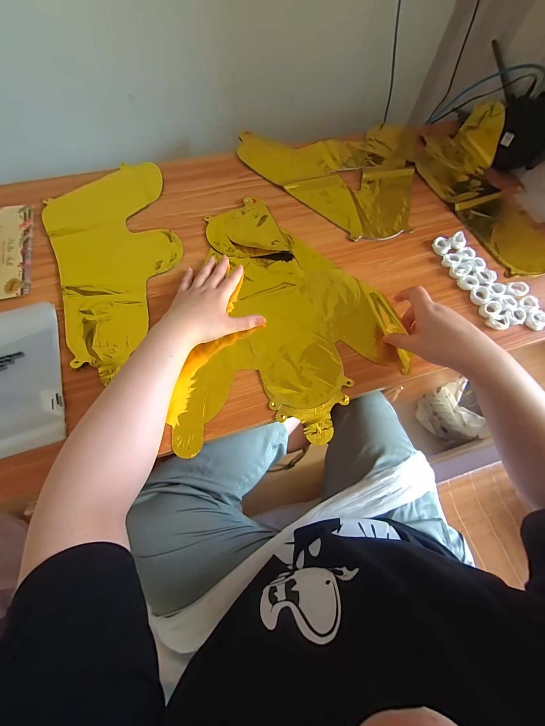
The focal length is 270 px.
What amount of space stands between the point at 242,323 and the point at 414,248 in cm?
34.4

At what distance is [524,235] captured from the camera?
53.4 centimetres

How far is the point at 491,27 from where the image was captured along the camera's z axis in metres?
0.546

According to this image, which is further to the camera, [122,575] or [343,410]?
[343,410]

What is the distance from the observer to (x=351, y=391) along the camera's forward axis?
1.260 feet

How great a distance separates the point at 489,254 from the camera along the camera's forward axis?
1.610 feet

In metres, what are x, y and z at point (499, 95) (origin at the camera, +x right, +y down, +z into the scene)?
(0.456, -0.537, 0.550)

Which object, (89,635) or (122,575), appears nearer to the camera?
(89,635)

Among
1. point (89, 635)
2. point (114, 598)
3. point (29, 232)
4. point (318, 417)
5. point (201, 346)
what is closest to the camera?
point (89, 635)

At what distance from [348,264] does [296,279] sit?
93mm

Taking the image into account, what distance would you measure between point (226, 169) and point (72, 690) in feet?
2.339

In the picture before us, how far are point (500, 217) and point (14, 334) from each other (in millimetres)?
900

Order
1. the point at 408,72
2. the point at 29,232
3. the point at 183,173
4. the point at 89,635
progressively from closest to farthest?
the point at 89,635 < the point at 29,232 < the point at 183,173 < the point at 408,72

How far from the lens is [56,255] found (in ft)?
1.458

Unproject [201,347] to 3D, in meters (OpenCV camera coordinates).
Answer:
(-0.106, -0.023, 0.410)

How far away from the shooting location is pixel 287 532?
461 mm

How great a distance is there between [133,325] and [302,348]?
25.4 centimetres

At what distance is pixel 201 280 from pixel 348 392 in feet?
0.907

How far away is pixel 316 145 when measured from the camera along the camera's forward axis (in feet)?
1.940

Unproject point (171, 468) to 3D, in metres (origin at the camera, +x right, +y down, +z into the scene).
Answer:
(-0.182, 0.191, 0.493)

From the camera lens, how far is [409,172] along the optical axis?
55.6 cm

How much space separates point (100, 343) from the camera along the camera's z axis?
0.391 m

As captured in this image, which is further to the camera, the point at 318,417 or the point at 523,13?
the point at 523,13
